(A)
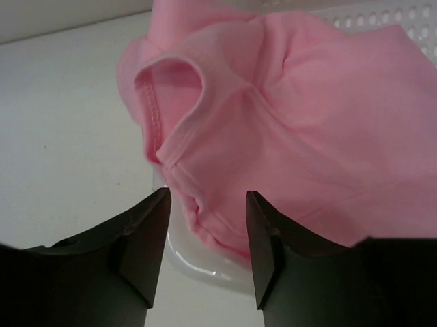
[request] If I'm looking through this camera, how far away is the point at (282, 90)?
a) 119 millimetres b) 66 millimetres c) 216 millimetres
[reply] c) 216 millimetres
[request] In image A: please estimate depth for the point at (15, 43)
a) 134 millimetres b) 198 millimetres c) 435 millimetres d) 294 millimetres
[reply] c) 435 millimetres
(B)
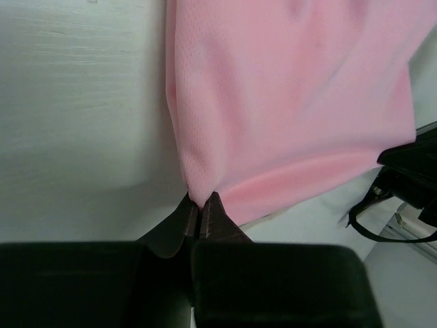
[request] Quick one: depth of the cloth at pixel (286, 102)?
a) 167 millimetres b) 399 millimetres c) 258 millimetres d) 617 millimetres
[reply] a) 167 millimetres
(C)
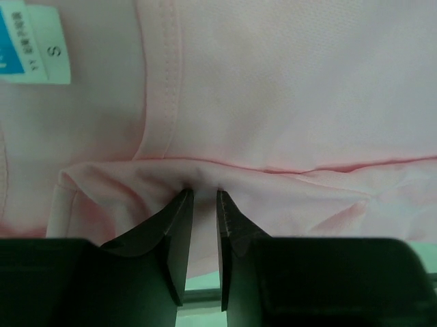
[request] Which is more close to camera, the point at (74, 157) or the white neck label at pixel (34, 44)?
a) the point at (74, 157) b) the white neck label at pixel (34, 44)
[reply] b) the white neck label at pixel (34, 44)
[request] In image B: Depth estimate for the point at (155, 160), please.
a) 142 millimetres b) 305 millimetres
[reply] a) 142 millimetres
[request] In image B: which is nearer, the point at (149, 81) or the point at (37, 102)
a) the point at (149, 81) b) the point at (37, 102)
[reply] b) the point at (37, 102)
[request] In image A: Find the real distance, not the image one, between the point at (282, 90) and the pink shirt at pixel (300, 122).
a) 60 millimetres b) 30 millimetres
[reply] b) 30 millimetres
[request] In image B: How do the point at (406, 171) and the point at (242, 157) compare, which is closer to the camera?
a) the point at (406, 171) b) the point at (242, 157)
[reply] b) the point at (242, 157)
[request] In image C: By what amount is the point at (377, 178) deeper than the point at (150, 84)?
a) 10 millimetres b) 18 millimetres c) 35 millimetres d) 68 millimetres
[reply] d) 68 millimetres
